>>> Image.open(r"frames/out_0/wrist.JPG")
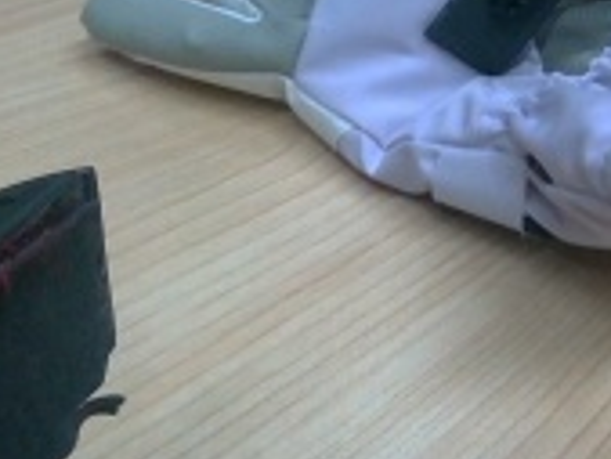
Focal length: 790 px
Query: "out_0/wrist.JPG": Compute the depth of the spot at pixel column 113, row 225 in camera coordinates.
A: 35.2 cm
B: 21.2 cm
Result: B
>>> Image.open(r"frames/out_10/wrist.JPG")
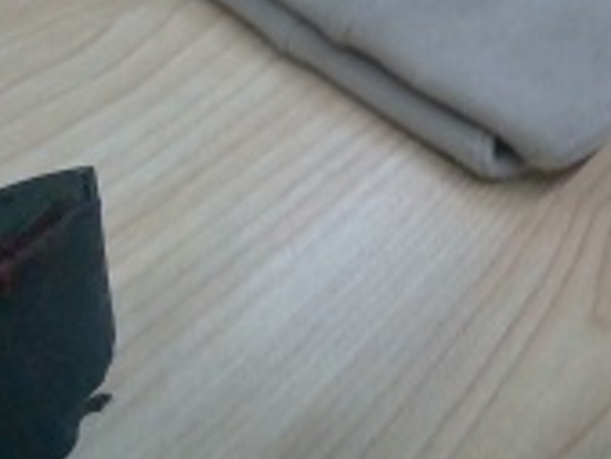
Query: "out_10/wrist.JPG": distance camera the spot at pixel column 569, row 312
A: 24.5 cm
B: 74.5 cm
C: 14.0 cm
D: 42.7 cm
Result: C
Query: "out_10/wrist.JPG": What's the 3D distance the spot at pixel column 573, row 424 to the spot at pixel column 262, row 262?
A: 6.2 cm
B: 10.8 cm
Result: A
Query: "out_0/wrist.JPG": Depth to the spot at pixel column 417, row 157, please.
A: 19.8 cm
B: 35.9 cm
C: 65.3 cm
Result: A
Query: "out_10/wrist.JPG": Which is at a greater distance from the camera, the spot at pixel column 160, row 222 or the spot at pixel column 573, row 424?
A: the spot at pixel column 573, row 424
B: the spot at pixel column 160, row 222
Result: B
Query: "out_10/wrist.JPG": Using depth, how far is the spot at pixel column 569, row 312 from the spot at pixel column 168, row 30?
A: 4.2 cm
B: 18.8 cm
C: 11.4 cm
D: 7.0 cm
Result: C
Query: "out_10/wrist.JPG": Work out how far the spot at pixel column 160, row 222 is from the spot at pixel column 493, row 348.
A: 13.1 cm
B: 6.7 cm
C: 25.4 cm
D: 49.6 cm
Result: B
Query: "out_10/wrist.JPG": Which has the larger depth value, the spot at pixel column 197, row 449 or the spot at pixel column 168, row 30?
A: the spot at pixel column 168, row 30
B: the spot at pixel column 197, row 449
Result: A
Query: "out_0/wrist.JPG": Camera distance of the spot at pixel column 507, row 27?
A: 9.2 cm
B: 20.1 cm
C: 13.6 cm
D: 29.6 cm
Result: B
